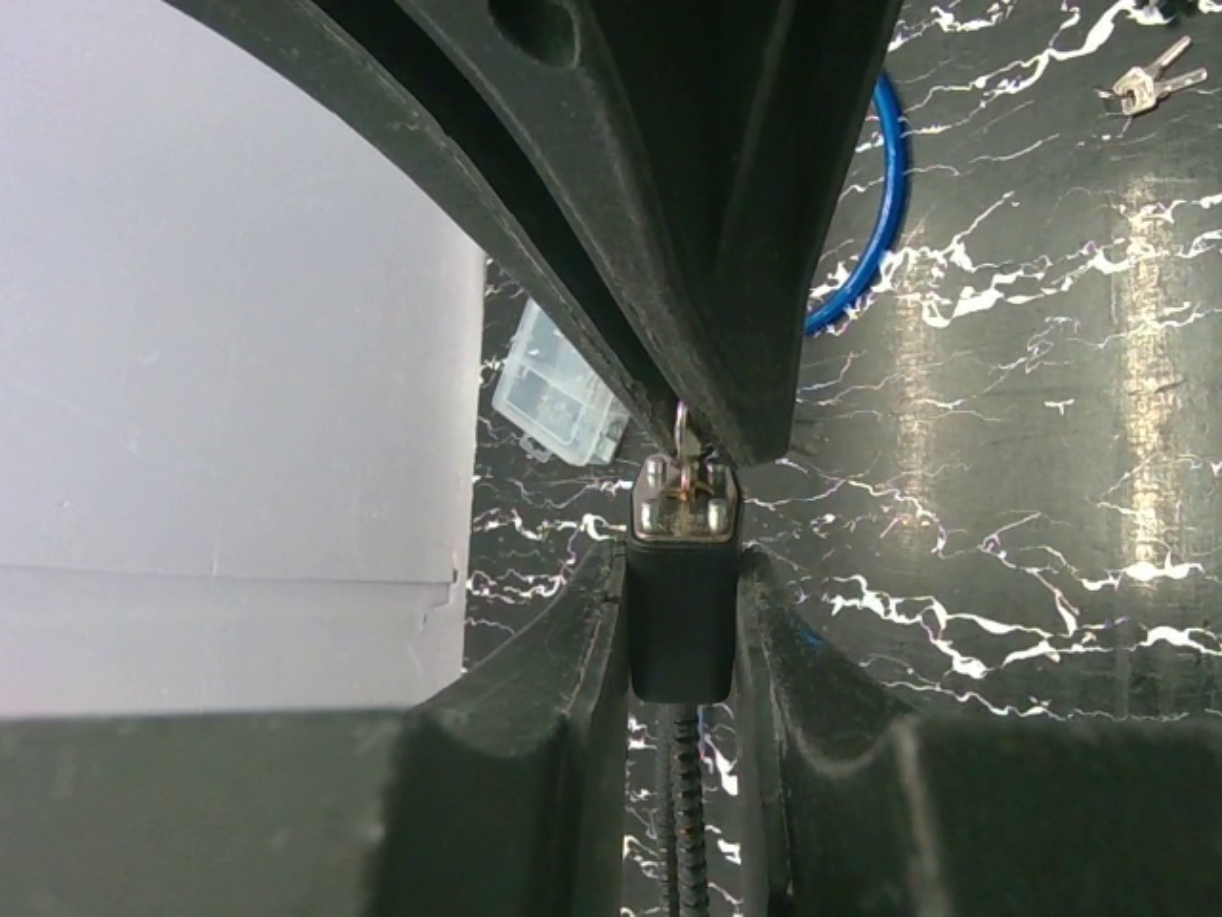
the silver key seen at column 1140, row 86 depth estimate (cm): 45
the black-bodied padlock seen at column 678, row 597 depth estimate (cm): 13
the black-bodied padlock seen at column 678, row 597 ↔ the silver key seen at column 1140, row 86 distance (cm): 47
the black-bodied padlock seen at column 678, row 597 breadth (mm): 17
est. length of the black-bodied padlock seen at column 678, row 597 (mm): 37
